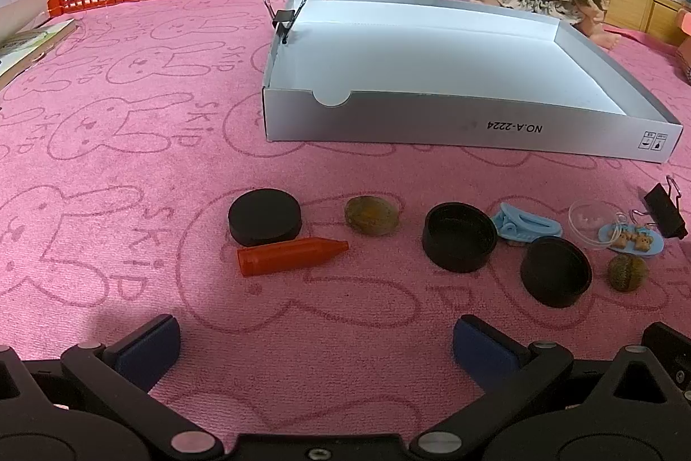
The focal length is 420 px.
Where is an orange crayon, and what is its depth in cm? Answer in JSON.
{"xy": [290, 255], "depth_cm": 17.3}
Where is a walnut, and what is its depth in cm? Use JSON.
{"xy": [628, 273], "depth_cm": 16.0}
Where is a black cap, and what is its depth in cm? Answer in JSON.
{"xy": [264, 218], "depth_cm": 18.9}
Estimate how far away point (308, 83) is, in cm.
29.0
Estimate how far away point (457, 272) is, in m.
0.18
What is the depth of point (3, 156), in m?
0.24
